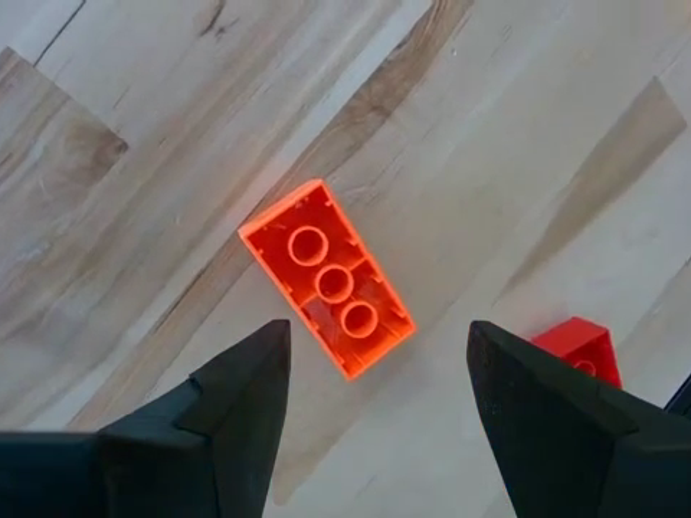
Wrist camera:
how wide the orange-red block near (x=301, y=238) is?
31 mm
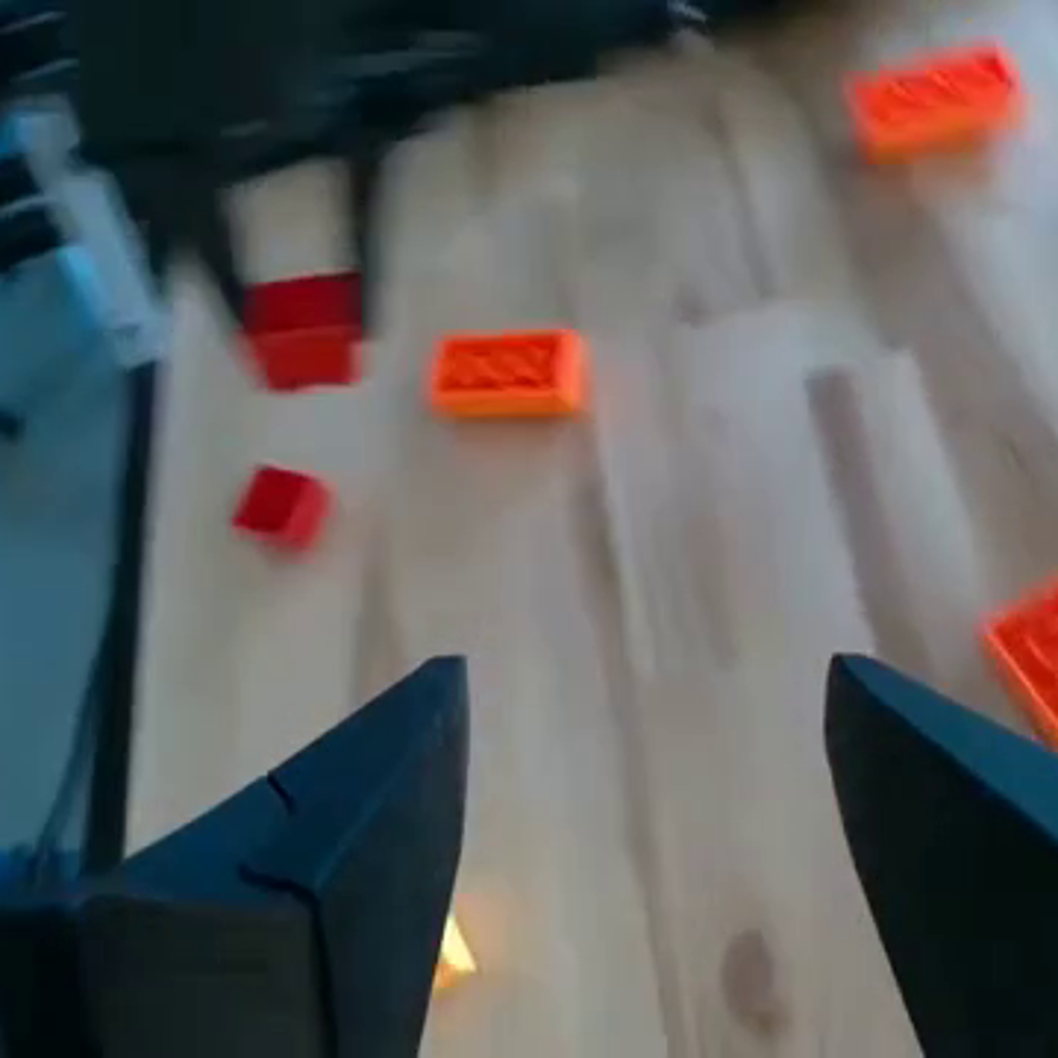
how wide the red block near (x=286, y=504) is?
36 mm
